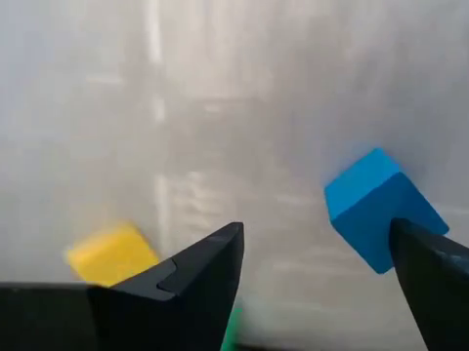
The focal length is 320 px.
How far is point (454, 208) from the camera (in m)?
0.130
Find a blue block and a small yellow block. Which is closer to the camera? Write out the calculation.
Blue block: at (374, 195), depth ≈ 10.3 cm
Small yellow block: at (113, 254), depth ≈ 13.7 cm
Depths: 10.3 < 13.7
Closer to the camera: blue block
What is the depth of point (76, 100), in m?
0.127
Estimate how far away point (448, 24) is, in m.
0.105
